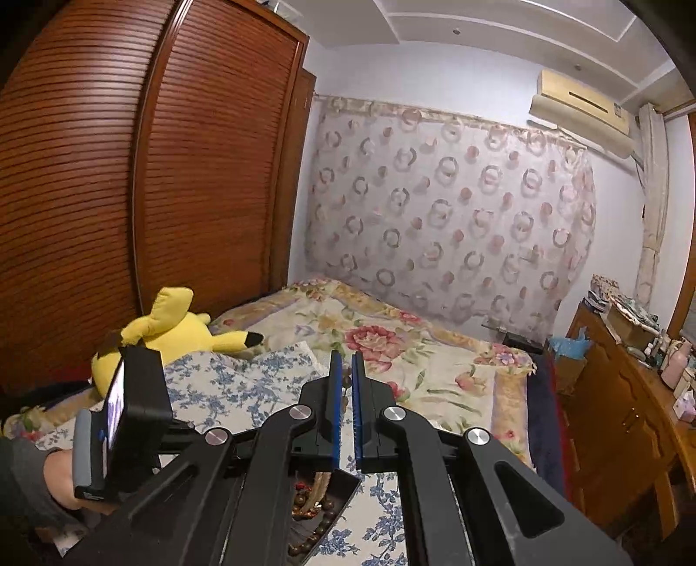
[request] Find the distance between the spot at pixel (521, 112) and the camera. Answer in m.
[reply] 1.30
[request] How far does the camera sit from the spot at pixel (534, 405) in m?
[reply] 0.82
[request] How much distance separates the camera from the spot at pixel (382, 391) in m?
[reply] 0.09
